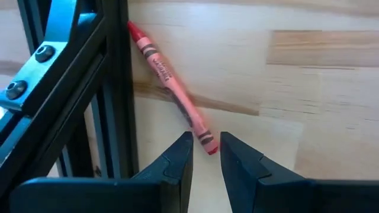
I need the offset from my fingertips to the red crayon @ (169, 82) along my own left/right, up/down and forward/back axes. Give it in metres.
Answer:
0.023 metres to the left, 0.030 metres up, 0.016 metres forward
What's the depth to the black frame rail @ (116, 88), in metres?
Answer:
~0.119 metres
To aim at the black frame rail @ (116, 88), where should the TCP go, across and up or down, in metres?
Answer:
0.057 metres to the left, 0.026 metres up
